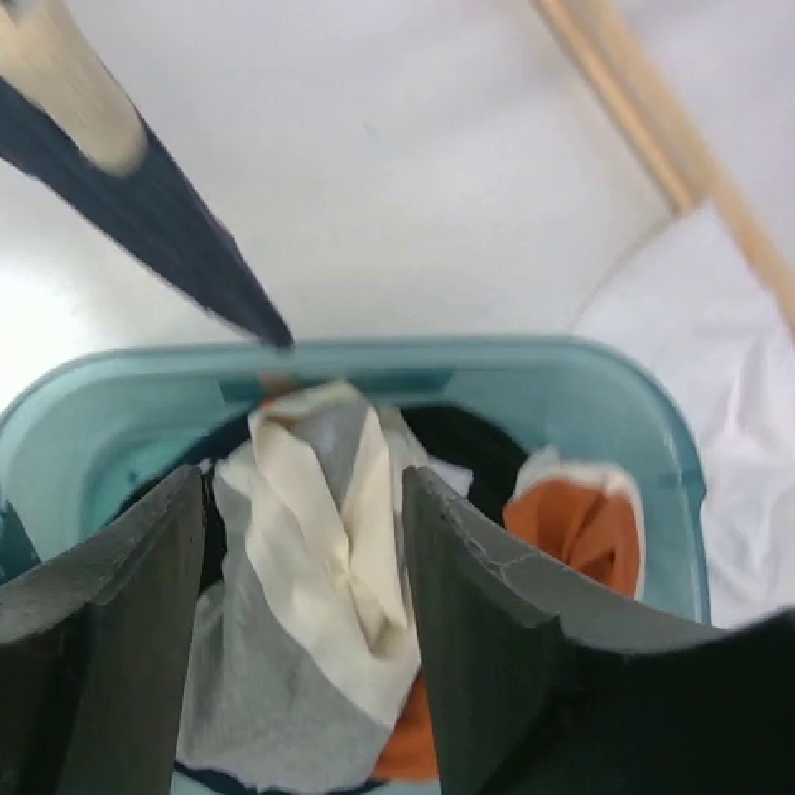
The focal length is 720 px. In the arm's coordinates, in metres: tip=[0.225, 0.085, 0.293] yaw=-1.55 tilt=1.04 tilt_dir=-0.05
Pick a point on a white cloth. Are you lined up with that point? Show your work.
White cloth: at (686, 313)
Spot straight below the gripper: (261, 493)
Gap right in the image ≈ 0.263 m
Gap up in the image ≈ 0.111 m
Image right, in the arm's axes = (cos(yaw), sin(yaw)) = (cos(-1.55), sin(-1.55)) = (0.021, -1.000)
Image up, in the arm's axes = (-sin(yaw), cos(yaw)) = (1.000, 0.021)
Move = gap right × image right + gap up × image up = 0.263 × (0.021, -1.000) + 0.111 × (1.000, 0.021) = (0.117, -0.261) m
Goal = tip + move = (0.225, 0.085) + (0.117, -0.261) = (0.342, -0.176) m
Length of the move = √(0.117² + (-0.261)²) = 0.286 m
Lined up (within 0.02 m)? 0.286 ≥ 0.02, so no
